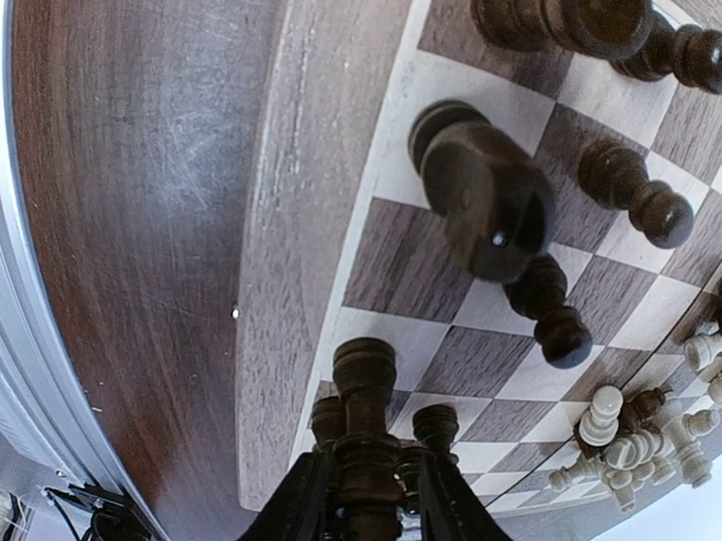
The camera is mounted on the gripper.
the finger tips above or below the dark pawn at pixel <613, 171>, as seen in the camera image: below
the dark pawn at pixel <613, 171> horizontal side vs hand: right
